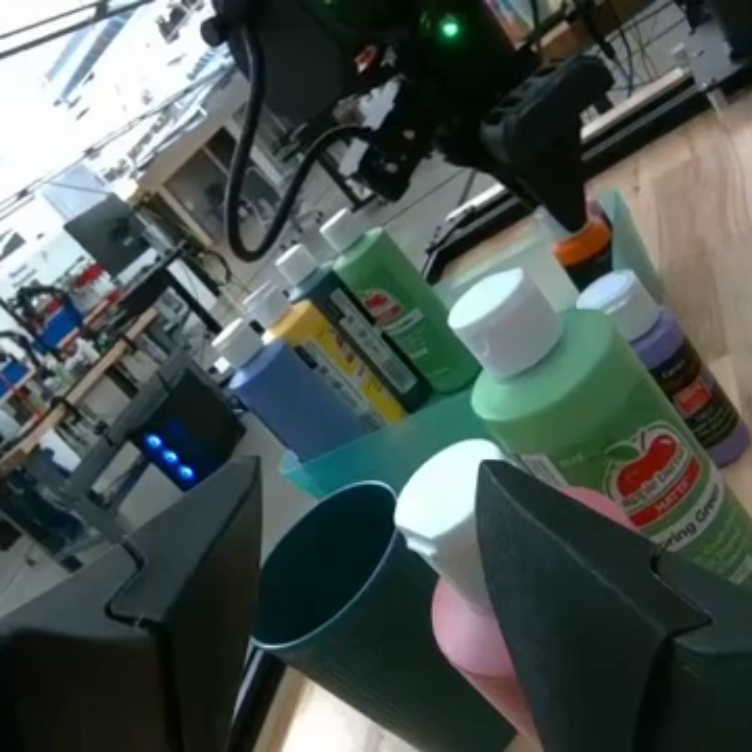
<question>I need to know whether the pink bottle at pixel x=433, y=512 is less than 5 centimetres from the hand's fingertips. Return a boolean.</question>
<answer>True</answer>
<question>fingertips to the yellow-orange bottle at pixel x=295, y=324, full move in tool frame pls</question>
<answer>Left by 2.9 centimetres, down by 6.9 centimetres, forward by 36.8 centimetres</answer>
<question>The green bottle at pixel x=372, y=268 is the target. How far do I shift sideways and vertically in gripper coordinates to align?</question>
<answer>Right by 2.7 centimetres, down by 3.5 centimetres</answer>
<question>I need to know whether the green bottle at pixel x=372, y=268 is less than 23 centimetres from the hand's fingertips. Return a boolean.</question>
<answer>False</answer>
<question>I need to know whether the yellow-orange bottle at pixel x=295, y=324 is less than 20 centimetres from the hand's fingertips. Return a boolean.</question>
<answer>False</answer>
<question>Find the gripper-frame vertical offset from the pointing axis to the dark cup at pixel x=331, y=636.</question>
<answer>Down by 10.5 centimetres</answer>
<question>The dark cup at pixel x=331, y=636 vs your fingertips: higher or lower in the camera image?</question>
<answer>Lower</answer>
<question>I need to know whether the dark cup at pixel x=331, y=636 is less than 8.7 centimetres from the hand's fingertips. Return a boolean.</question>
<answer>False</answer>
